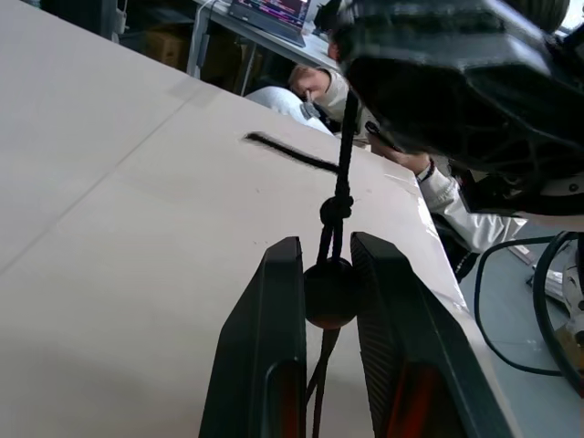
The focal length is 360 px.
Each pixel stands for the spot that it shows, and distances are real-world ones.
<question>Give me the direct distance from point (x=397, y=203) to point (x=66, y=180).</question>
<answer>approximately 39.2 centimeters</answer>
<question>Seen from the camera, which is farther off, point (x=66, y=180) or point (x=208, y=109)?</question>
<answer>point (x=208, y=109)</answer>
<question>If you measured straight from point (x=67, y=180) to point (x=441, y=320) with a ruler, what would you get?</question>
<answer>approximately 31.0 centimeters</answer>
